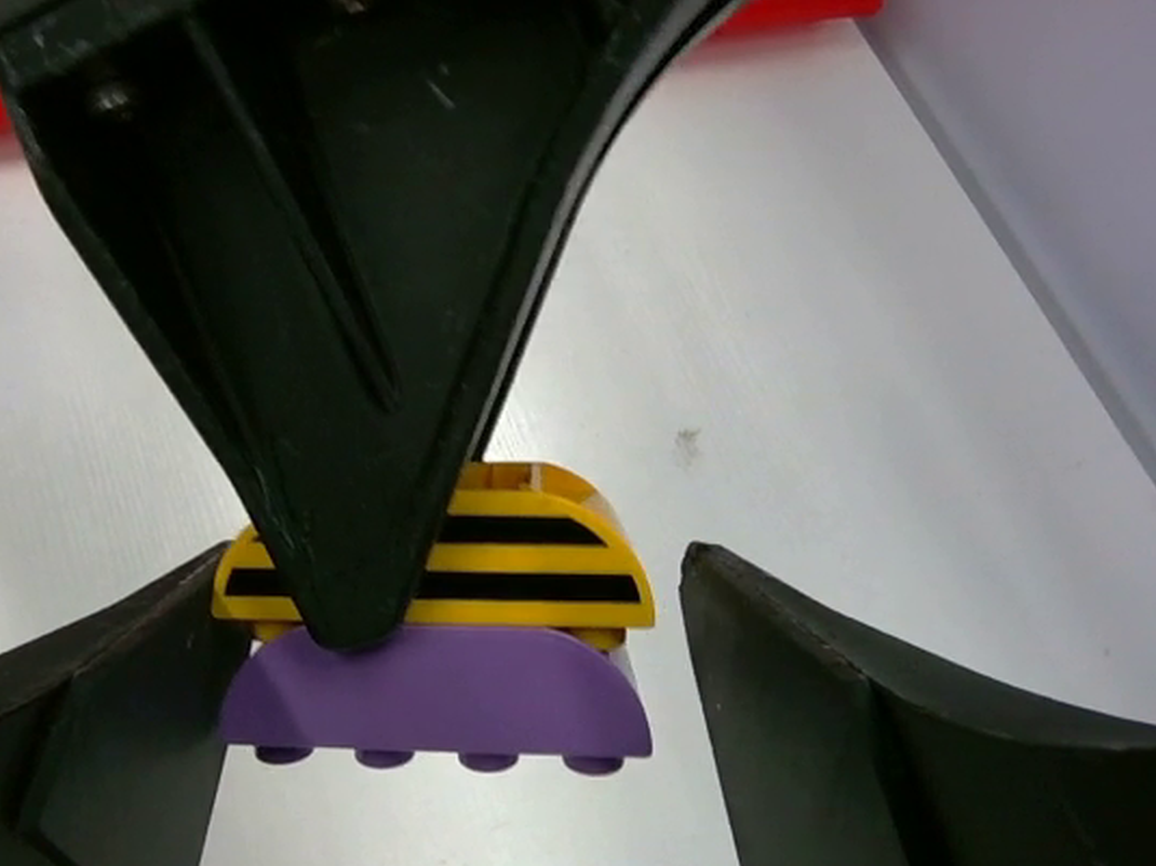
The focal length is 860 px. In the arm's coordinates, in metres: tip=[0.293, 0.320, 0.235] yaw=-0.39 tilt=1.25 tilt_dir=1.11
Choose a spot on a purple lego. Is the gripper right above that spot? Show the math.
Purple lego: at (485, 694)
Spot straight below the gripper: (466, 560)
Gap right in the image ≈ -0.001 m
Gap up in the image ≈ -0.025 m
Image right, in the arm's axes = (cos(yaw), sin(yaw)) = (cos(-0.39), sin(-0.39)) = (0.925, -0.380)
Image up, in the arm's axes = (-sin(yaw), cos(yaw)) = (0.380, 0.925)
Move = gap right × image right + gap up × image up = -0.001 × (0.925, -0.380) + (-0.025) × (0.380, 0.925) = (-0.010, -0.023) m
New position = tip + move = (0.293, 0.320) + (-0.010, -0.023) = (0.283, 0.297) m
Distance to move = √((-0.010)² + (-0.023)²) = 0.025 m
Lined up (within 0.02 m)? 0.025 ≥ 0.02, so no
